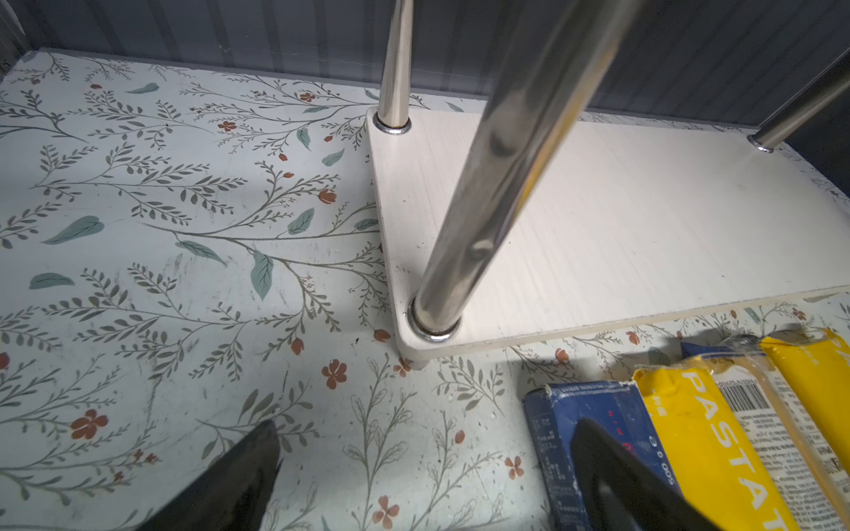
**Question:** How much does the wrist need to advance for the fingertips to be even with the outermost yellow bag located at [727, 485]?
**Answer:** About 1.7 inches

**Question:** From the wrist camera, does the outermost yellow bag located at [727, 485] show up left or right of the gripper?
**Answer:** Right

